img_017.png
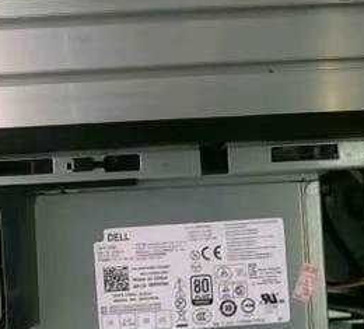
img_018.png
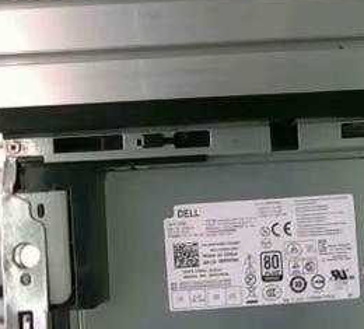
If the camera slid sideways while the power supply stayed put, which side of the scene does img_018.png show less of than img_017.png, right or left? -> Right.
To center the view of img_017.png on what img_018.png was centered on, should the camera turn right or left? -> Left.
